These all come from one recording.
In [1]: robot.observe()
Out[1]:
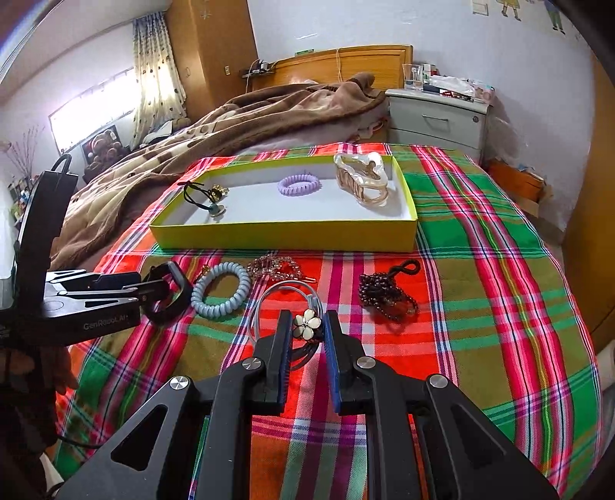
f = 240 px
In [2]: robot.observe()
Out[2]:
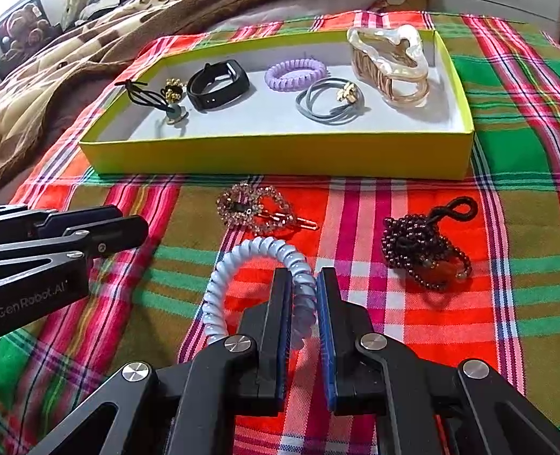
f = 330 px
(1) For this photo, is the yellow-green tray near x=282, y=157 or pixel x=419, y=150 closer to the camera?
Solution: Pixel x=419, y=150
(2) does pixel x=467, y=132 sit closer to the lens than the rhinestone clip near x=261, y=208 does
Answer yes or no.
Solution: Yes
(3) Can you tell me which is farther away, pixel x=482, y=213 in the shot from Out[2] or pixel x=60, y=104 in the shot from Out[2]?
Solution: Pixel x=60, y=104 in the shot from Out[2]
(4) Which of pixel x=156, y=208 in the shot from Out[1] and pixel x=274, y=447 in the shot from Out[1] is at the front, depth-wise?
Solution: Pixel x=274, y=447 in the shot from Out[1]
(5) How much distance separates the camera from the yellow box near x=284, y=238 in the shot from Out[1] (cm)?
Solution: 20.0 centimetres
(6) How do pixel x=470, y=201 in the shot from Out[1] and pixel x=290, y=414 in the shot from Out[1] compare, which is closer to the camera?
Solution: Pixel x=290, y=414 in the shot from Out[1]
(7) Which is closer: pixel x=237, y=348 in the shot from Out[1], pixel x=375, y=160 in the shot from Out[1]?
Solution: Pixel x=237, y=348 in the shot from Out[1]
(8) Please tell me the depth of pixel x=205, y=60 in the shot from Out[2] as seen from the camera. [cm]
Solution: 29.6 centimetres
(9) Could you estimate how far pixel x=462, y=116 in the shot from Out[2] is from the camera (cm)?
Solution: 15.6 centimetres
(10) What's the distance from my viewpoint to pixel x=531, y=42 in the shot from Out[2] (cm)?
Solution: 24.0 centimetres
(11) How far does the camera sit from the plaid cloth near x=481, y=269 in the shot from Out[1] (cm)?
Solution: 16.1 centimetres
